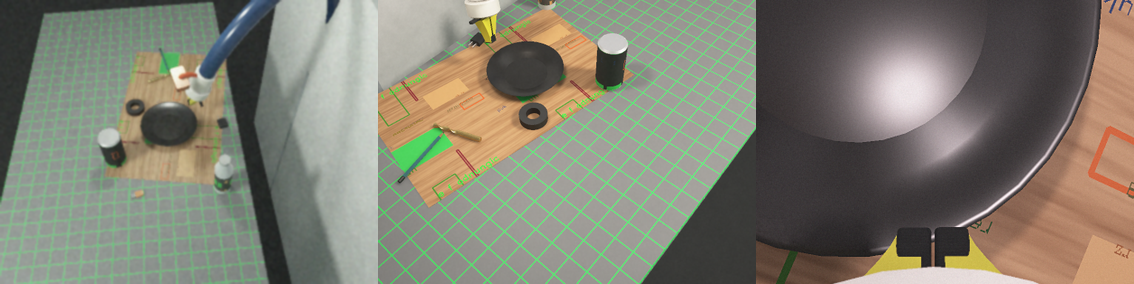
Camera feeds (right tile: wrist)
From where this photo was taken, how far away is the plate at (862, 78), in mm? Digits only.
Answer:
216
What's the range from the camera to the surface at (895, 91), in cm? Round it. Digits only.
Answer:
22
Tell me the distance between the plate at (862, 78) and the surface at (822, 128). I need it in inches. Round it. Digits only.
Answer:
1
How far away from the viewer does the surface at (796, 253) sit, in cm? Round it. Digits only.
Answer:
22
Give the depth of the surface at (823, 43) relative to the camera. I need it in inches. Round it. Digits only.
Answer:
8
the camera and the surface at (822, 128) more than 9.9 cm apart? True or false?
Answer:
true
